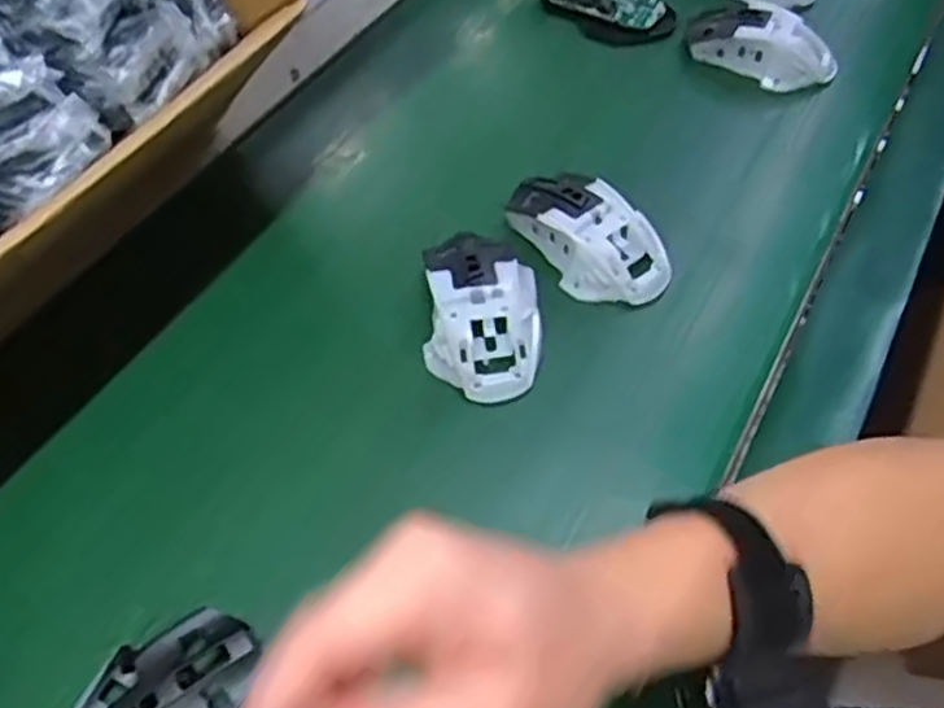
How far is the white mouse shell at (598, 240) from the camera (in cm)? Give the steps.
Edge pixels: (541, 176), (646, 305)
Real size ≈ 10.2 cm
Size in pixels = √((646 − 541)² + (305 − 176)²) = 166 px
Focal length ≈ 870 px
Distance = focal length × real size ÷ size in pixels = 870 × 10.2 ÷ 166 = 53.5 cm
